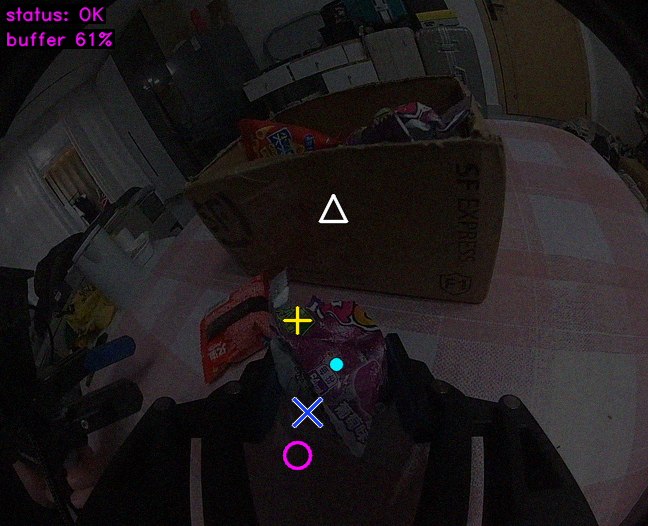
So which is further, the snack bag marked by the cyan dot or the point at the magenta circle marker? point at the magenta circle marker
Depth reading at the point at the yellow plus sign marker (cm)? 10.3
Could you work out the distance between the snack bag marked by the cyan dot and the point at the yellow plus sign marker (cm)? 2.8
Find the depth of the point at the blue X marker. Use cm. 8.6
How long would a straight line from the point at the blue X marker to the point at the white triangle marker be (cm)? 8.8
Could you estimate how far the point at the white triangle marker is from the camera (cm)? 11.0
